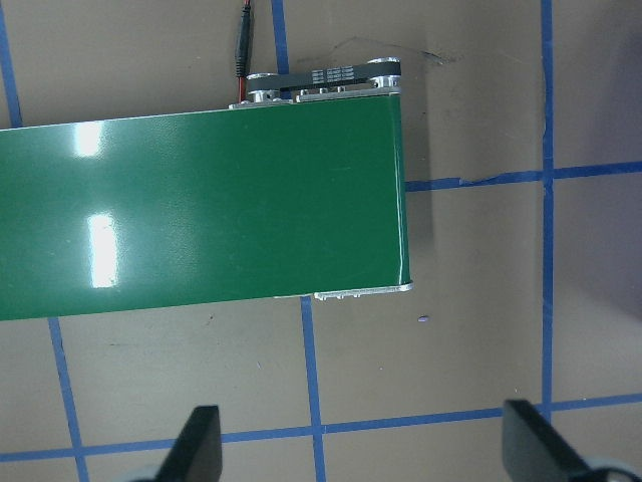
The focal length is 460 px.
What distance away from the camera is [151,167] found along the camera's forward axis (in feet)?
1.192

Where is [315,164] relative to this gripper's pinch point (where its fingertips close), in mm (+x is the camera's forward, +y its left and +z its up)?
(205, 20, 118)

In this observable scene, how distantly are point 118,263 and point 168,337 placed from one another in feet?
0.373

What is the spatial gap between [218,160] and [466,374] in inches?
12.62

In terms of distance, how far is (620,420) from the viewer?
484 millimetres

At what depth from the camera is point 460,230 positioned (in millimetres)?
445

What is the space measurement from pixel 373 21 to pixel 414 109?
8.5 cm

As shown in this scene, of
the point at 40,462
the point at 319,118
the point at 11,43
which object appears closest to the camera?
the point at 319,118

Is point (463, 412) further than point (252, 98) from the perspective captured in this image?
Yes

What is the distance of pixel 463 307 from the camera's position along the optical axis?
0.458 m

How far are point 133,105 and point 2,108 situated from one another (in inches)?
4.64

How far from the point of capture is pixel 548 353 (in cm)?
46.9

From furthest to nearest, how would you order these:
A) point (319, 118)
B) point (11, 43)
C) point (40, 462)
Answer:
point (40, 462) → point (11, 43) → point (319, 118)

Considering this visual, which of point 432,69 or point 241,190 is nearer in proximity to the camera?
point 241,190

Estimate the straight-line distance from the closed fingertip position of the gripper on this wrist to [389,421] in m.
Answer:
0.347

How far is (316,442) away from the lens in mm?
480

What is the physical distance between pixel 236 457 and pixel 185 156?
12.41 inches

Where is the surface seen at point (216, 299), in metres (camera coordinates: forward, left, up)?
(0.377, 0.090, -0.050)

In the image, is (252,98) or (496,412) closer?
(252,98)

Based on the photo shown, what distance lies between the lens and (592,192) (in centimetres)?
44.1

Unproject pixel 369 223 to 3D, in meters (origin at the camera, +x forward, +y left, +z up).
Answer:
(0.373, -0.034, 0.012)

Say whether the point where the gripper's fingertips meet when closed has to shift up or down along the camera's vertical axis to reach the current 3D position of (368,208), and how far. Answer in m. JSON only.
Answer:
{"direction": "up", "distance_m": 0.084}

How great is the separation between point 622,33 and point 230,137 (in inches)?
14.30

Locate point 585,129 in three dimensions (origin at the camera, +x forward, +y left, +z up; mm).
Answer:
(431, -240, 101)

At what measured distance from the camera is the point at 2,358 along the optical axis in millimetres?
455

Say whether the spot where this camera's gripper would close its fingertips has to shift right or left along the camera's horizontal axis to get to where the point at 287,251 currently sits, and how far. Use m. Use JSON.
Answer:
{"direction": "left", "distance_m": 0.043}

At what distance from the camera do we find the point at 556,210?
443 mm
